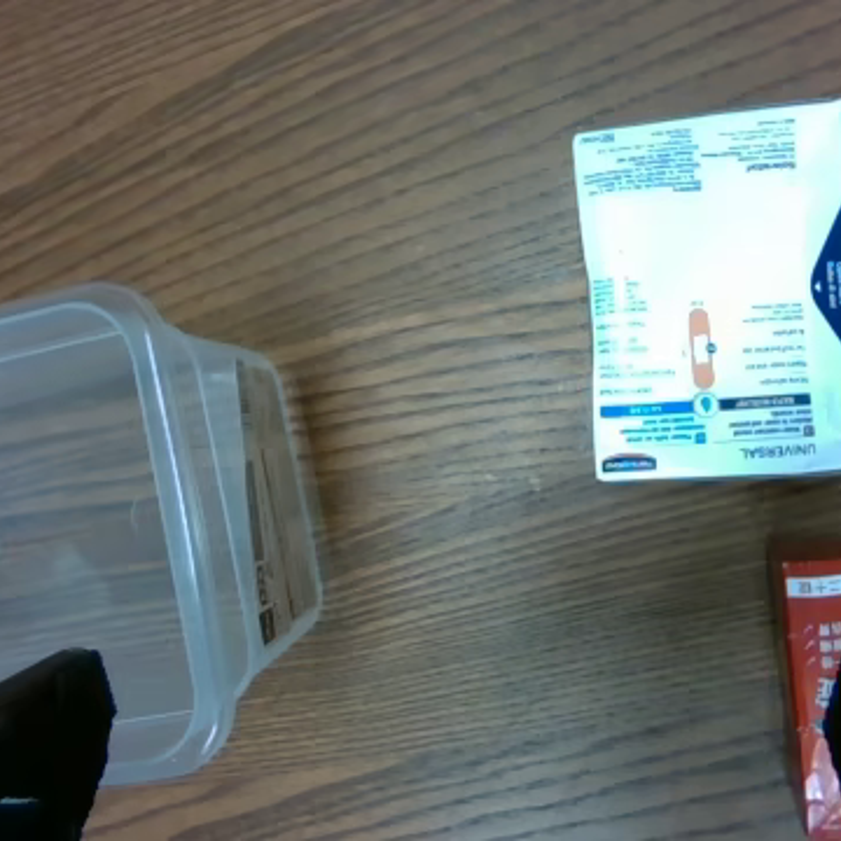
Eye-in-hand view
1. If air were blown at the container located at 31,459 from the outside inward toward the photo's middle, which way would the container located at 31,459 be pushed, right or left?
right
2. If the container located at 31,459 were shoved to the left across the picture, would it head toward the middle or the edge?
the edge
